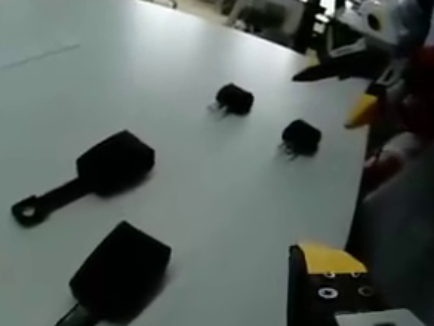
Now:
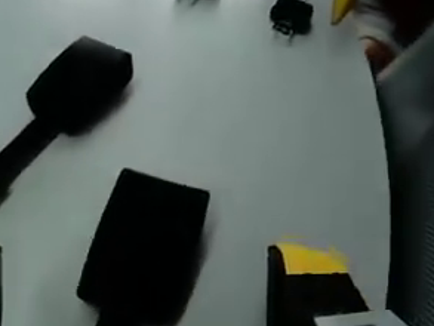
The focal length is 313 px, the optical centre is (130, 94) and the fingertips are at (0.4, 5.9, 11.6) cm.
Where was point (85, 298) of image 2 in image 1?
[72, 289]
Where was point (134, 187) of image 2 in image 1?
[123, 234]
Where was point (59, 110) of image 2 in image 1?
[95, 176]
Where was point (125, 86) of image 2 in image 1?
[147, 172]
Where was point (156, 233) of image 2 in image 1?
[127, 261]
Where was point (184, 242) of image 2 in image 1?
[142, 271]
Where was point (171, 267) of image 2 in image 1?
[129, 284]
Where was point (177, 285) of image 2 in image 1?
[130, 297]
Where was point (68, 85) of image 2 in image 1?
[106, 161]
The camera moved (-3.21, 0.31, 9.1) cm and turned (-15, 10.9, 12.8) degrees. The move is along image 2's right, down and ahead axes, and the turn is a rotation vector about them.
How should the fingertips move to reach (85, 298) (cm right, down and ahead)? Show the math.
Same point in image 1: (72, 289)
Lens distortion: too large to triangulate
Depth by eye: about 12.3 cm
Right of the camera: about -2.1 cm
Down from the camera: about 9.5 cm
From the fingertips = (right, down, depth) - fingertips = (-2.1, 9.5, 12.3) - (0.4, 5.9, 11.6) = (-2.5, 3.6, 0.7) cm
Between the fingers? no
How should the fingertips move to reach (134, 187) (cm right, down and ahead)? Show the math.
Same point in image 1: (123, 234)
Lens distortion: too large to triangulate
Depth by eye: about 15.3 cm
Right of the camera: about 0.2 cm
Down from the camera: about 4.7 cm
From the fingertips = (right, down, depth) - fingertips = (0.2, 4.7, 15.3) - (0.4, 5.9, 11.6) = (-0.2, -1.2, 3.7) cm
Between the fingers? no
